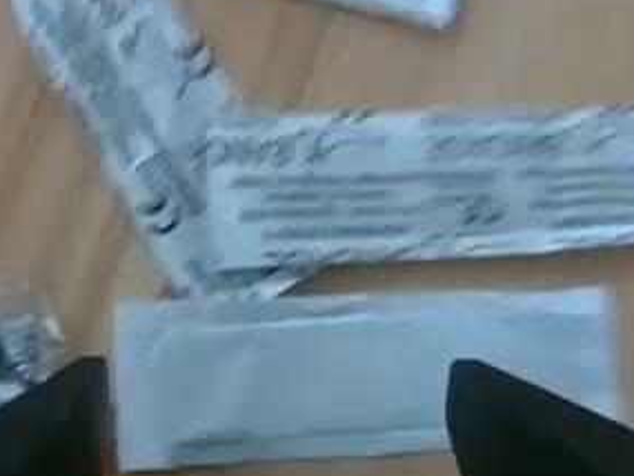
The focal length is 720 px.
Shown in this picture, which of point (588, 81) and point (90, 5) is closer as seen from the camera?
point (90, 5)

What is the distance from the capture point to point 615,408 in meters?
0.140

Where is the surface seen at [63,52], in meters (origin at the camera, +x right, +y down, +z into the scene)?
(-0.046, -0.033, 0.126)

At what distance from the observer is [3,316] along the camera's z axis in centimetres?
11.5

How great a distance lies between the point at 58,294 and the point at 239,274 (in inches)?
1.24

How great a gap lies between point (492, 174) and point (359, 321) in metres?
0.038

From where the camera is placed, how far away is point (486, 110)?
14.5 cm

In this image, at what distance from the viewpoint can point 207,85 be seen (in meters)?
0.132

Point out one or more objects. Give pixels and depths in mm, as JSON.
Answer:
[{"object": "plain white sachet", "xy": [363, 379], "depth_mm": 129}]

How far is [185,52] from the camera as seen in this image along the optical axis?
0.132m

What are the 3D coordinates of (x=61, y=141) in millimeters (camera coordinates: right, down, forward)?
(-46, -17, 125)

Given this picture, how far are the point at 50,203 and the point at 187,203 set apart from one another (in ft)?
0.080

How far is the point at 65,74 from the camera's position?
126 millimetres

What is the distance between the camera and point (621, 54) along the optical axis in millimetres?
155

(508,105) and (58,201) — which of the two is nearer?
(58,201)

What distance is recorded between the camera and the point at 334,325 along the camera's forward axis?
12.9 centimetres
